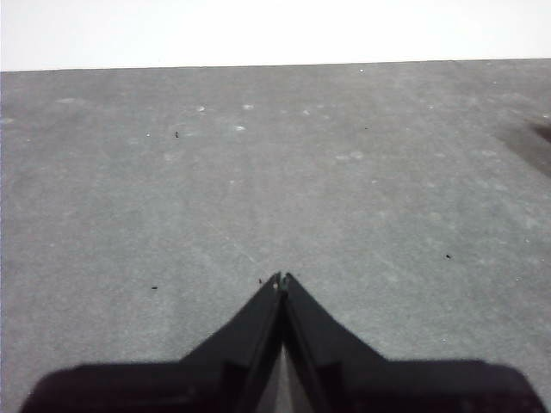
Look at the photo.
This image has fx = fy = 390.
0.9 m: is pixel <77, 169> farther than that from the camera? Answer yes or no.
no
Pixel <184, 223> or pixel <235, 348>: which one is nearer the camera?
pixel <235, 348>
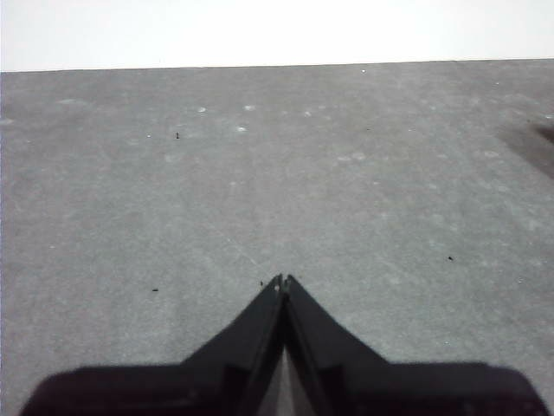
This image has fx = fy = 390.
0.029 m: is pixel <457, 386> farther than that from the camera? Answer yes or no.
yes
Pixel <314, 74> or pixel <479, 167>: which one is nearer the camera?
pixel <479, 167>
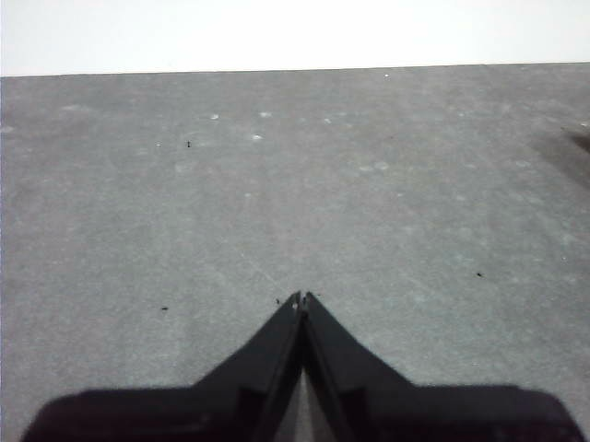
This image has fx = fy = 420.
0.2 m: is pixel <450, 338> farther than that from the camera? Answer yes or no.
yes
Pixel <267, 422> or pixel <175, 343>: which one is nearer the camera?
pixel <267, 422>
